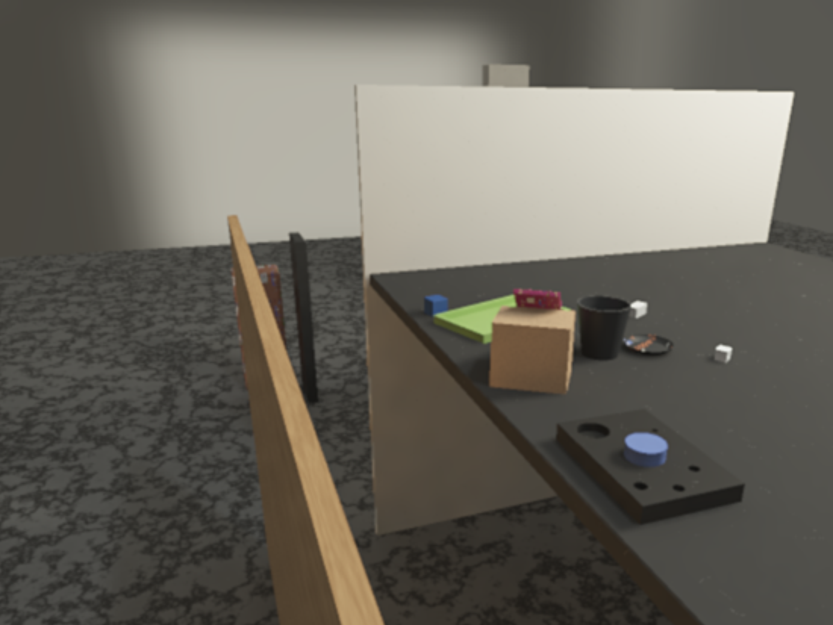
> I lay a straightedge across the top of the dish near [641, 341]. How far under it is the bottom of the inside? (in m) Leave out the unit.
0.01
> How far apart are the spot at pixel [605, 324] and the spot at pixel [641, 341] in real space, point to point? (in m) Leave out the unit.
0.14
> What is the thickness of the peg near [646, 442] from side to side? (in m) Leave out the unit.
0.04
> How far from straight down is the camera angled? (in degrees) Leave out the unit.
72
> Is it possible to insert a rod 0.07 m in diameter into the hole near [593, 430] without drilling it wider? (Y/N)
N
